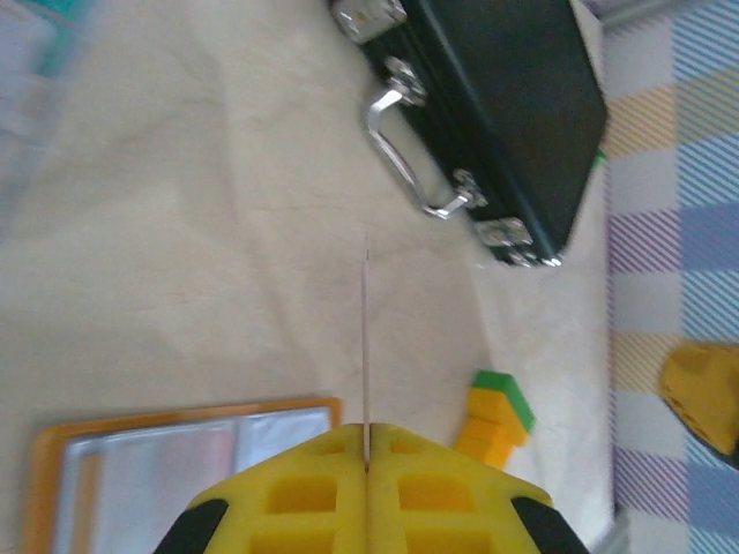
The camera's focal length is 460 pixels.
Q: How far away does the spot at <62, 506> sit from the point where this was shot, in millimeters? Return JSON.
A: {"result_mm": 181}
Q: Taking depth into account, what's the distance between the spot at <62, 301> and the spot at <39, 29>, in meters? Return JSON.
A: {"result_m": 0.117}
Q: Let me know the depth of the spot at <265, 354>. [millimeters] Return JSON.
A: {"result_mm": 254}
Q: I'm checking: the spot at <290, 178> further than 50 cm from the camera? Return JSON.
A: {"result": false}
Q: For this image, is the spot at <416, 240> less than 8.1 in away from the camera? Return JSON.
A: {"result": false}
